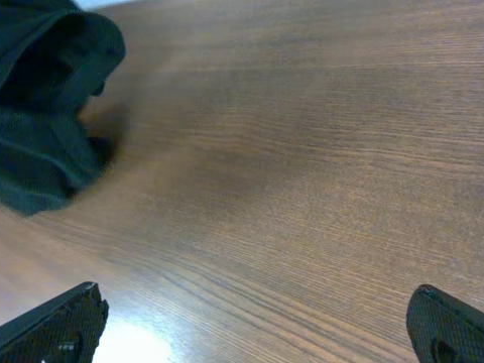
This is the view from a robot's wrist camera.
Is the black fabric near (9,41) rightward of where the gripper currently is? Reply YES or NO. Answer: NO
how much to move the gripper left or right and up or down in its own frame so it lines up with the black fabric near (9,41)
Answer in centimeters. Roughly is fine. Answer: left by 21 and up by 6
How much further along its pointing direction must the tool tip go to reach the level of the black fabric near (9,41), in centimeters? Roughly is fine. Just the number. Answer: 22
